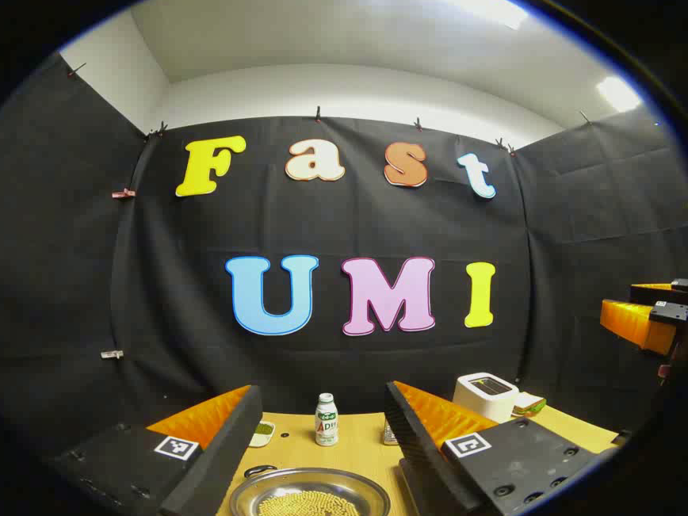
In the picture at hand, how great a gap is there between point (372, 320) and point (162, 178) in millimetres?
1124

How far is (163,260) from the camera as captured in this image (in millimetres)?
787

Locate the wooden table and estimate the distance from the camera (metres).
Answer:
[361, 444], 0.534 metres

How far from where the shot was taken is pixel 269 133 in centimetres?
95.0

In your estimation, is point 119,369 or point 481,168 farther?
point 481,168

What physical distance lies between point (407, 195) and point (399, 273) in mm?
361

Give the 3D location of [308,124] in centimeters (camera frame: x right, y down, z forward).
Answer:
(-14.1, -67.7, 97.4)

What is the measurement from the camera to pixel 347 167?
96.5 centimetres

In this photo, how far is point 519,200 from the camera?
1.06m

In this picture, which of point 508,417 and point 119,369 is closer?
point 508,417

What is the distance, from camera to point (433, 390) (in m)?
0.87

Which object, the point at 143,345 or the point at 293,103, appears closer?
the point at 143,345

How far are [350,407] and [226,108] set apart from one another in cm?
167.3

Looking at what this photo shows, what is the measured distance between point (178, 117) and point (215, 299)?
3.734 ft

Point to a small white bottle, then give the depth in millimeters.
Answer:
(326, 419), 533 millimeters

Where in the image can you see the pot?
(309, 507)

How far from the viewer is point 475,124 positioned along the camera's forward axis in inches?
47.42

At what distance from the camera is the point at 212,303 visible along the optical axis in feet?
2.70

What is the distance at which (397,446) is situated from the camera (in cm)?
50.6

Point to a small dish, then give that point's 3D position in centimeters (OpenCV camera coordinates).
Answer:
(263, 432), at (-22.4, 58.3, 55.2)

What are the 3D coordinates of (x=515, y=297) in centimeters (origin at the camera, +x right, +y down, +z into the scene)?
(80.2, 19.3, 96.9)
